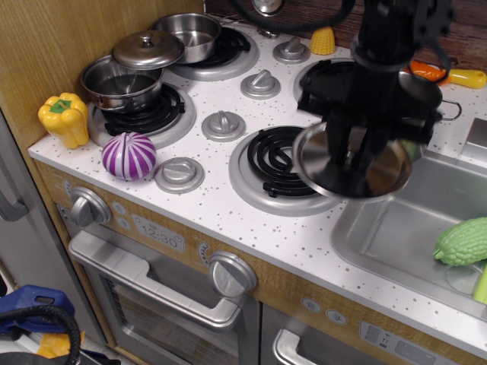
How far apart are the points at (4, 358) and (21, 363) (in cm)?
1.1
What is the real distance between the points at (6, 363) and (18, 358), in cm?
0.6
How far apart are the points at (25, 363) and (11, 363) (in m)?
0.008
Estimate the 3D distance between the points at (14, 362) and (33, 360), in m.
0.01
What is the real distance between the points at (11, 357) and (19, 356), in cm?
0.4
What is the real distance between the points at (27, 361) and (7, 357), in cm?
1.3
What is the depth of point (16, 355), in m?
0.26
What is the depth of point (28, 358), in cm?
25.8
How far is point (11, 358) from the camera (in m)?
0.26
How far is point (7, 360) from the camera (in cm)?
25.8
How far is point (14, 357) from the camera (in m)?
0.26
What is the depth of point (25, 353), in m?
0.26
